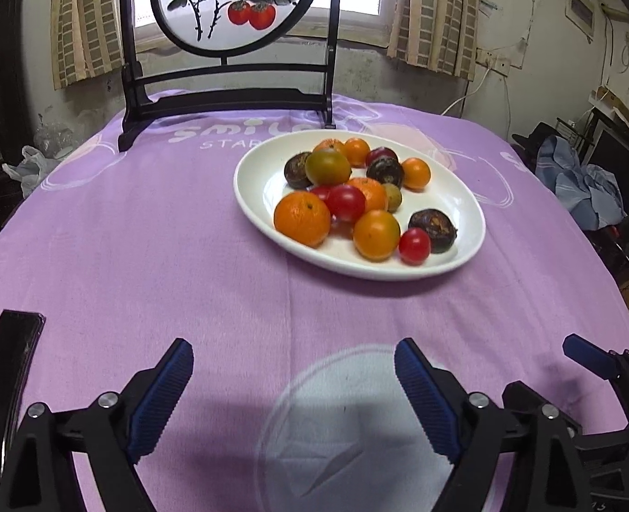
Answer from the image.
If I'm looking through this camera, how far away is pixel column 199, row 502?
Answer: 100 mm
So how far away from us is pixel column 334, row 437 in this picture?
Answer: 139 mm
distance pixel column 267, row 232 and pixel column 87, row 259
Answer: 180 mm
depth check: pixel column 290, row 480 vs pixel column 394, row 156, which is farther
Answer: pixel column 394, row 156
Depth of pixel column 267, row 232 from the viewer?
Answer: 199 mm
